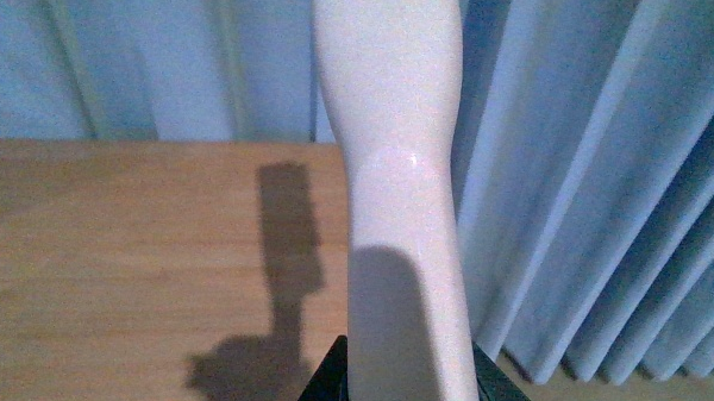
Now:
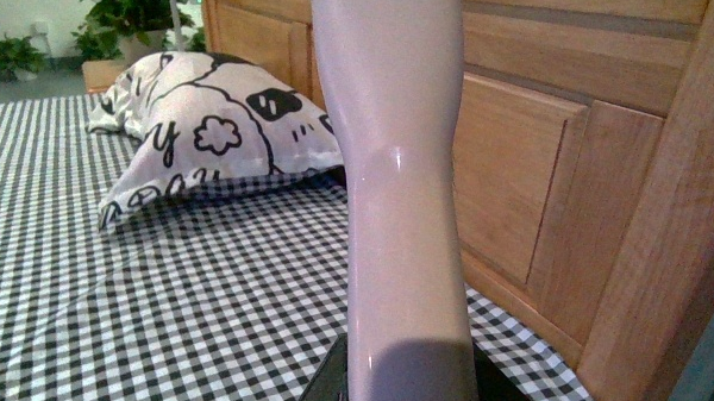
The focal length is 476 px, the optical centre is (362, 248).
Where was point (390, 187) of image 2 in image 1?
moved
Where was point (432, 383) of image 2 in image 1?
moved
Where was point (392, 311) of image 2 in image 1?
moved
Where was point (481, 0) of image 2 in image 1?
out of view
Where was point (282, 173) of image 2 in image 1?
hidden
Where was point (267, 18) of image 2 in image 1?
out of view
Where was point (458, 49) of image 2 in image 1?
moved
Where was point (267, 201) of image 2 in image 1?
hidden
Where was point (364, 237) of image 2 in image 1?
moved
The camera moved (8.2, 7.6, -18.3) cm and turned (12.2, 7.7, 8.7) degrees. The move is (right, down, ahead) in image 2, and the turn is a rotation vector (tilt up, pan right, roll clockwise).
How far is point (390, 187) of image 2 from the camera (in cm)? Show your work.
In image 1: it moved, so can't triangulate
Estimated depth ≈ 9.5 cm
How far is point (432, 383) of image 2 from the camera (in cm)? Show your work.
In image 1: it moved, so can't triangulate
Estimated depth ≈ 7.7 cm
